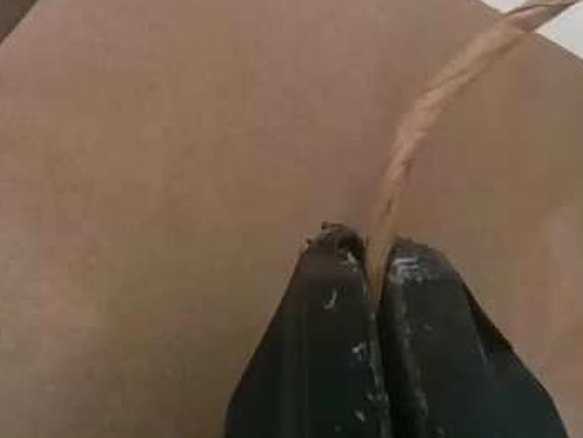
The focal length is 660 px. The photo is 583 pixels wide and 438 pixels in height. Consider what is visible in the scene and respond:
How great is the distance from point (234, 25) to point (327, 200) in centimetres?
4.2

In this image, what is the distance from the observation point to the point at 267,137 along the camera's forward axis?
0.106 meters

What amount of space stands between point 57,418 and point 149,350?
1.5cm

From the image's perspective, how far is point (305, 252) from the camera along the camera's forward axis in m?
0.084

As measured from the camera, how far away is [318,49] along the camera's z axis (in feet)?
0.414

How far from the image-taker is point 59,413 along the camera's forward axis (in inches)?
3.34

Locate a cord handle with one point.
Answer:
(473,59)

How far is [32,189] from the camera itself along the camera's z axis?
0.324 ft

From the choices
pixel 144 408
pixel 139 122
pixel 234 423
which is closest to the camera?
pixel 234 423

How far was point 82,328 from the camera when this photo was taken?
91 mm

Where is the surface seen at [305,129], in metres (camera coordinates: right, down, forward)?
(0.002, -0.015, 0.110)

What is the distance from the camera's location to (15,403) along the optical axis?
8.4 centimetres

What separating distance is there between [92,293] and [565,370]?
0.269 feet

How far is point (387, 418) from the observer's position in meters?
0.061

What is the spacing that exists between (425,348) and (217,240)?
0.047 metres

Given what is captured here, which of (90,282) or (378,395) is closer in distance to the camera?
(378,395)

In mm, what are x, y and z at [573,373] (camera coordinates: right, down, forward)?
(50, 28, 116)
